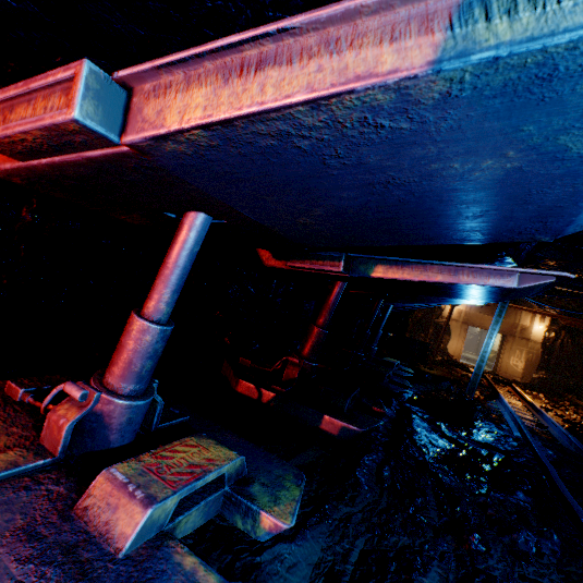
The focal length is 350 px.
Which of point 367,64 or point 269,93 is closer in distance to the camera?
point 367,64

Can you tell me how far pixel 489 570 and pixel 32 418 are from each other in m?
3.02

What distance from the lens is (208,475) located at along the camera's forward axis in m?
1.86

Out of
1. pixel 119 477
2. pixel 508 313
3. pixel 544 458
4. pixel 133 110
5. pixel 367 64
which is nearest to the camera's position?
pixel 367 64

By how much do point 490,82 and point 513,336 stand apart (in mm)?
22668

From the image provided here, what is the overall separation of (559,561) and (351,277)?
2.76m

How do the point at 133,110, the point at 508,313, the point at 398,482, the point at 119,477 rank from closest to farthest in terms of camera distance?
the point at 133,110 → the point at 119,477 → the point at 398,482 → the point at 508,313

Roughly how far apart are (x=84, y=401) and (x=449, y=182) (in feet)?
6.99

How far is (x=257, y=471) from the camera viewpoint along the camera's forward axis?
92.1 inches

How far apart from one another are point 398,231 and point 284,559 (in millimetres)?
1862

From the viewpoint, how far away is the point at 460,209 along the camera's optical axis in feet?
5.27

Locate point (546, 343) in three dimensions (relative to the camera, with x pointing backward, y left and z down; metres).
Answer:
(-18.73, -13.15, 2.60)

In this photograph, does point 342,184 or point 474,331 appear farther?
point 474,331

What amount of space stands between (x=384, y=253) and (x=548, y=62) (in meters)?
2.98

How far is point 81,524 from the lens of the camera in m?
1.51

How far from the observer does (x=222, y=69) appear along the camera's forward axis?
1.00 meters

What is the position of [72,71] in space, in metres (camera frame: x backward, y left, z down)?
(-1.08, 0.73, -0.73)

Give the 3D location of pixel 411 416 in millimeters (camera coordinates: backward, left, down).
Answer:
(-5715, -1882, 1947)

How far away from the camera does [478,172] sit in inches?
48.1

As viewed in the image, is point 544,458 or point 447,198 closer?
point 447,198

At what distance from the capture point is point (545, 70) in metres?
0.73

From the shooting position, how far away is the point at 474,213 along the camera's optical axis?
1638 mm

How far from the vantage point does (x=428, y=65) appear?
75cm
